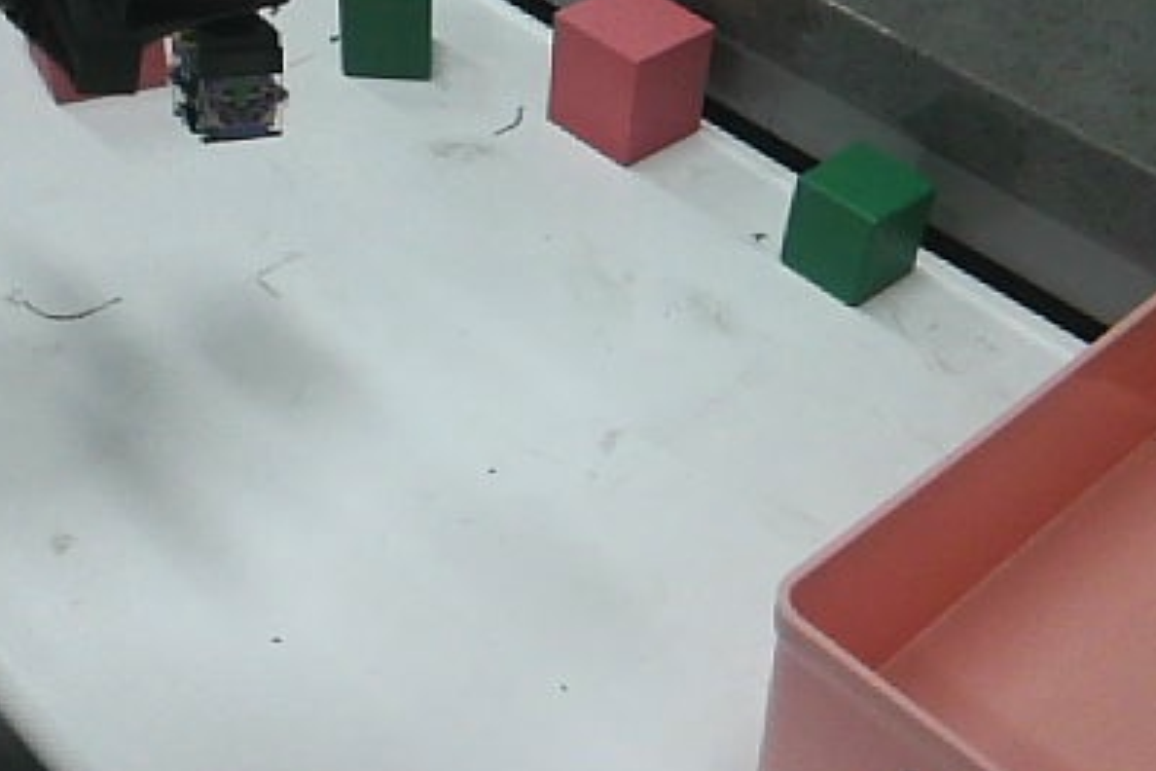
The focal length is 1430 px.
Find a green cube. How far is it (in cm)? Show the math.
Location: (856, 202)
Edge pixels: (826, 287), (886, 157)
Size in the image = √((886 − 826)² + (287 − 157)²) = 143 px
Real size ≈ 6.6 cm
Distance = focal length × real size ÷ size in the image = 1430 × 6.6 ÷ 143 = 66.0 cm
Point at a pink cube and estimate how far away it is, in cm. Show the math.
Location: (632, 54)
Edge pixels: (552, 59), (704, 85)
Size in the image = √((704 − 552)² + (85 − 59)²) = 154 px
Real size ≈ 8.0 cm
Distance = focal length × real size ÷ size in the image = 1430 × 8.0 ÷ 154 = 74.3 cm
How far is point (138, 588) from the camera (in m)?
0.54
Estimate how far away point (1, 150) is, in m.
0.71
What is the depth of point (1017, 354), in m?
0.67
